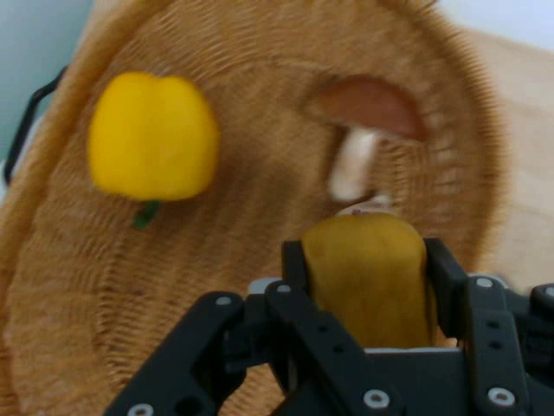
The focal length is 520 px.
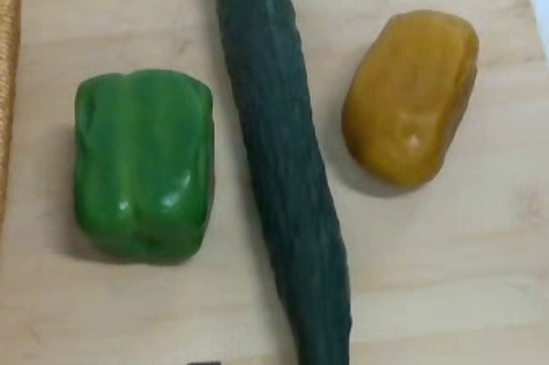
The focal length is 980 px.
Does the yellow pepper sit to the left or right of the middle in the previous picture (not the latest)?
left

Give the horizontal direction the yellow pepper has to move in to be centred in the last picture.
left

